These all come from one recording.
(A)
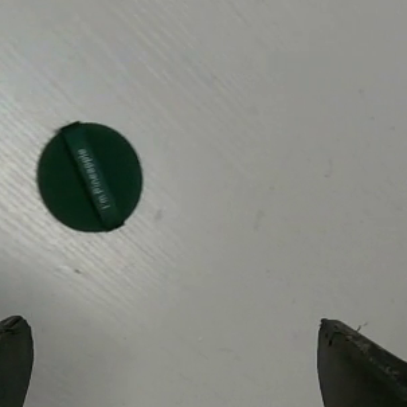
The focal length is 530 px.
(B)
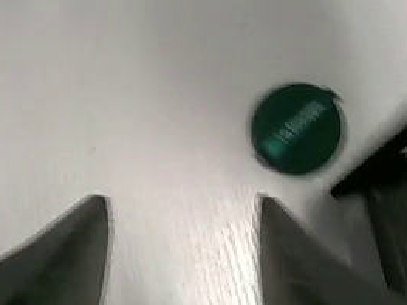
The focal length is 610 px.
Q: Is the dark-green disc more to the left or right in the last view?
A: right
